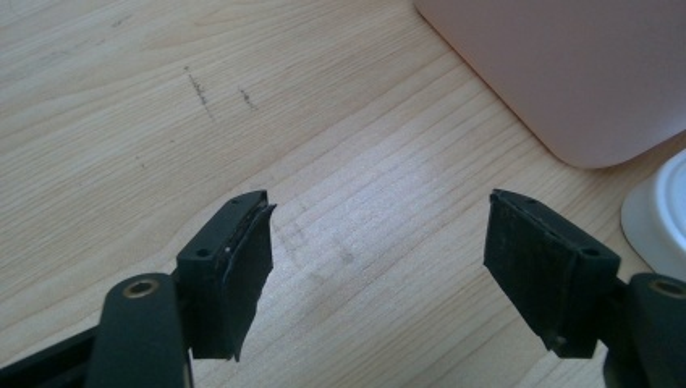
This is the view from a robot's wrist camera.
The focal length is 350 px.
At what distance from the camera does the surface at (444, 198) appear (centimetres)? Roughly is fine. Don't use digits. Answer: seventeen centimetres
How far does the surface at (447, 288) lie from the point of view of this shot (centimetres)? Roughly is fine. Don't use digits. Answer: fifteen centimetres
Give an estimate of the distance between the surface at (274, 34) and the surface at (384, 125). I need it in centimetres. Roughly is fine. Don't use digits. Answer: nine centimetres
